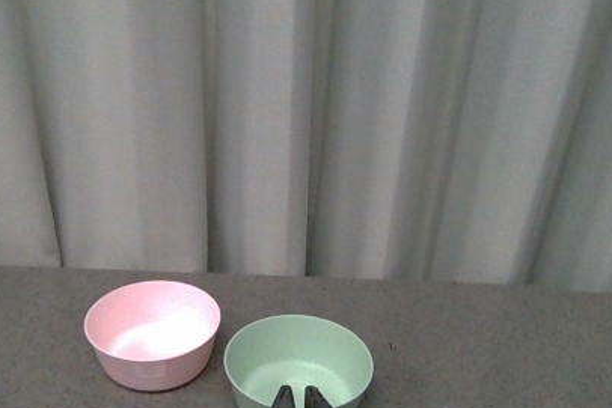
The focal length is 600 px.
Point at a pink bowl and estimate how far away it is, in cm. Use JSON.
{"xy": [149, 328], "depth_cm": 58.9}
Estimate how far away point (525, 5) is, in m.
0.558
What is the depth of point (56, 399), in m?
0.510
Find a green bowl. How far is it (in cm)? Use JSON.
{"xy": [300, 351], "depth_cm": 53.7}
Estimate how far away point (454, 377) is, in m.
0.535
